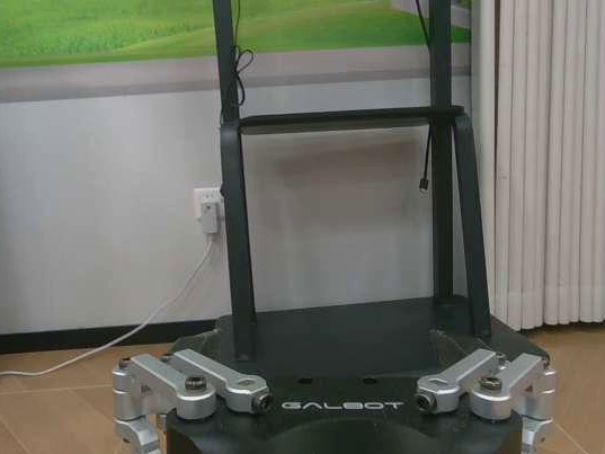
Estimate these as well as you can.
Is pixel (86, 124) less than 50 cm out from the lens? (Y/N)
N
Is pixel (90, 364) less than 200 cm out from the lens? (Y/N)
Y
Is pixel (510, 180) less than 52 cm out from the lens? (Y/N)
N
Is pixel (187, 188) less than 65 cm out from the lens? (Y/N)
N
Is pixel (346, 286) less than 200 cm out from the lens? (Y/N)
Y
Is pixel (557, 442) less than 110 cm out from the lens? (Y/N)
Y
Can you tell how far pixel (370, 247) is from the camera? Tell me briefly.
The depth at pixel (370, 247) is 124.5 cm.
